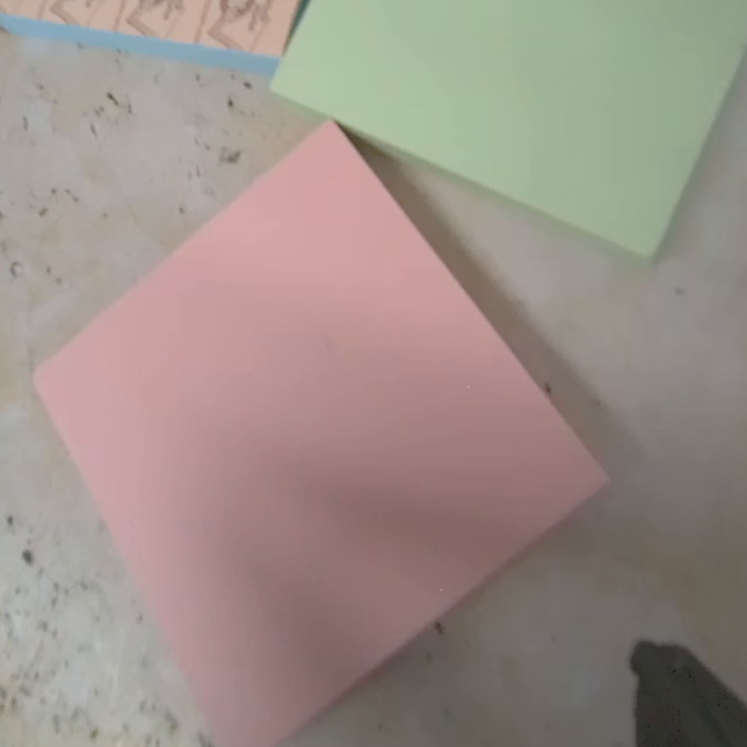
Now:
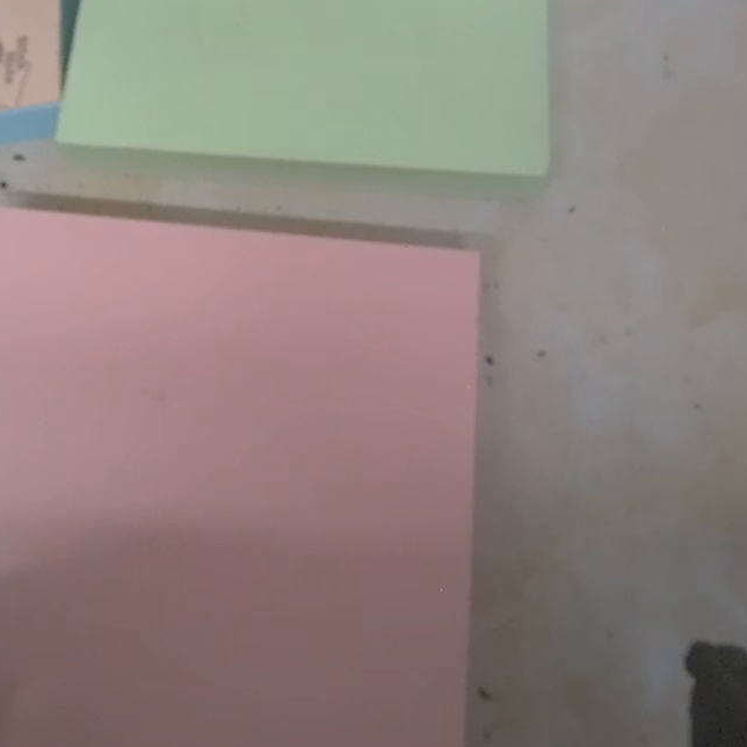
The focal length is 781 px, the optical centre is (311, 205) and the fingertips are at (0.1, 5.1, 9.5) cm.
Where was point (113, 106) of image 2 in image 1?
[317, 73]
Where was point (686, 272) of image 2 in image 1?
out of view
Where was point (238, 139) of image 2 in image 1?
[401, 133]
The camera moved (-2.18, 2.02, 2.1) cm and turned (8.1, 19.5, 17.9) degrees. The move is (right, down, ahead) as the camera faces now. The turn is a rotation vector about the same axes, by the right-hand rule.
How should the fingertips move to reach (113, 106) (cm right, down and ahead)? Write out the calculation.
Same point in image 1: (317, 73)
Lens distortion: small
With the camera's turn undone = (317, 73) rotated by (-8.1, -19.5, -17.9) degrees = (20, 227)
Shift in y = 227 - 106 = 121 px
Pixels from centre = 227 - 205 = 22 px
Depth = (focal length * move down - pixels from centre * move ahead) / shift = (781 * 2.02 - 22 * 2.1) / 121 = (1577.62 - 46.2) / 121 = 1531.42 / 121 = 12.7 cm
Right of the camera = (x - centre x) * depth / focal length = (113 - 311) * 12.7 / 781 = -3.2 cm
Down from the camera = (y - centre y) * depth / focal length = (106 - 205) * 12.7 / 781 = -1.6 cm
Offset = (right, down, depth) - fingertips = (-3.2, -1.6, 12.7) - (0.1, 5.1, 9.5) = (-3.3, -6.7, 3.2) cm
Is that point where the fingertips would close? no
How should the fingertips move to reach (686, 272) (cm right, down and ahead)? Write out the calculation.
Same point in image 1: out of view, so can't triangulate
Depth by eye ≈ 12.0 cm
Right of the camera = (x - centre x) * depth / focal length = (686 - 311) * 12.0 / 781 = 5.8 cm
Down from the camera = (y - centre y) * depth / focal length = (272 - 205) * 12.0 / 781 = 1.0 cm
Offset = (right, down, depth) - fingertips = (5.8, 1.0, 12.0) - (0.1, 5.1, 9.5) = (5.7, -4.1, 2.5) cm
Is that point where the fingertips would close? no
